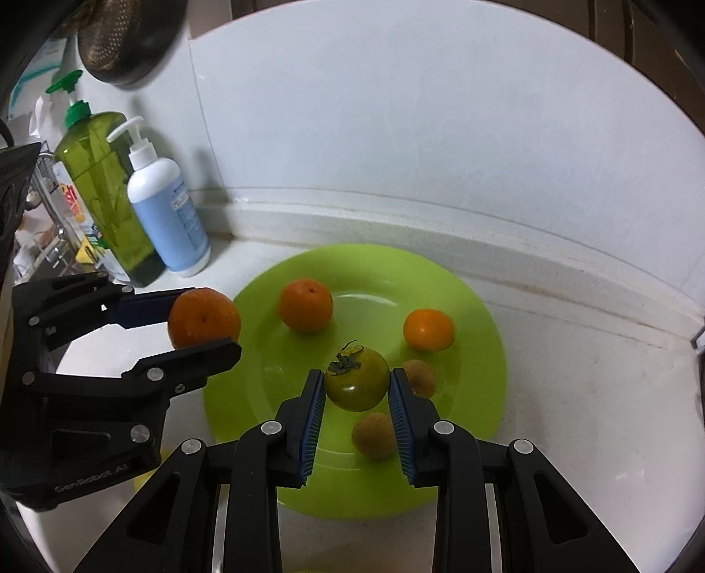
Q: Compared with the green soap bottle at pixel (x=128, y=251), does the green tomato at pixel (x=356, y=381) need the focus ring turned more toward infinity?
A: no
Q: Is it wrong to say the orange fruit at pixel (x=204, y=315) isn't to the right of the green tomato at pixel (x=356, y=381)?
A: no
Q: Suppose a coordinate system puts the green soap bottle at pixel (x=128, y=251) at a lower x than the green tomato at pixel (x=356, y=381). Toward which image side, left or right, does x increase?
A: right
Q: If the two objects were actually the same size, which would look smaller in the image, the green soap bottle at pixel (x=128, y=251) or the orange fruit at pixel (x=204, y=315)?
A: the green soap bottle
